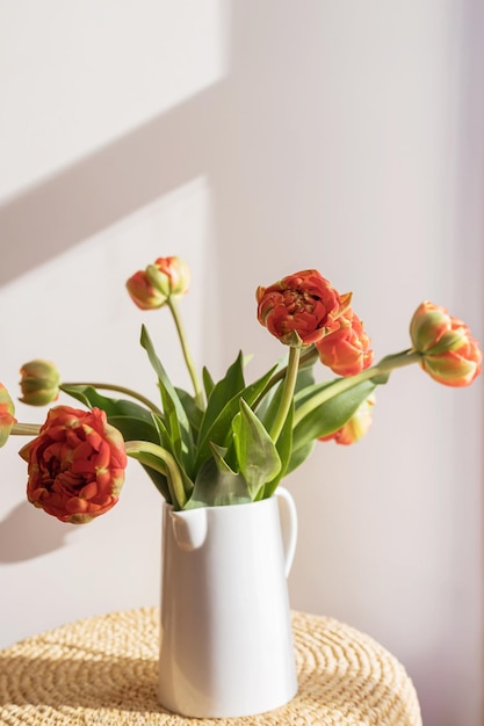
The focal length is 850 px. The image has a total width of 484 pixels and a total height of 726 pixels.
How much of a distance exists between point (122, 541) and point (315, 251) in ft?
1.61

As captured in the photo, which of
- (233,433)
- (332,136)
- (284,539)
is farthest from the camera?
(332,136)

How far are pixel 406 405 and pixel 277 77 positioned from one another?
0.50 metres

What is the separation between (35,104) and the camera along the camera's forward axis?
1117mm

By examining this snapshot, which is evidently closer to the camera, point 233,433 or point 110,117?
point 233,433

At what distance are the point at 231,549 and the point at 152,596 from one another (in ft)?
1.52

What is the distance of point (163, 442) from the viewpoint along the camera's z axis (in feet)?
2.67

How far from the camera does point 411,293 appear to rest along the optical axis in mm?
1210

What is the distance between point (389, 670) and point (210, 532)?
30 centimetres

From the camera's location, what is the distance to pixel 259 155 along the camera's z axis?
1186mm

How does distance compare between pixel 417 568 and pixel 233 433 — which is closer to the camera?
pixel 233 433

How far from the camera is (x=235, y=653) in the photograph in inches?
31.5

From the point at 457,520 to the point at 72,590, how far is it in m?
0.56

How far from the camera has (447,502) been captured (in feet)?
4.03

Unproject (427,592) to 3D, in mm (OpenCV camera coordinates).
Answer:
(273, 336, 1248)

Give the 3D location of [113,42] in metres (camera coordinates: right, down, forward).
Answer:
(-0.17, -0.43, 1.14)

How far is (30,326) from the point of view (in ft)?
3.73

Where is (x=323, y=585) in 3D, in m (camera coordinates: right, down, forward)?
(0.12, 0.32, 1.24)

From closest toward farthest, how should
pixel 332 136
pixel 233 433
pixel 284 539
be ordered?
1. pixel 233 433
2. pixel 284 539
3. pixel 332 136

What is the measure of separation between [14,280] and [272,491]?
0.49m

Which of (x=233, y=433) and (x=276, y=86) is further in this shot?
(x=276, y=86)

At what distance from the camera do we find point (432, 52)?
3.87ft

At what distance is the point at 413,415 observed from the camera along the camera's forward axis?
122cm
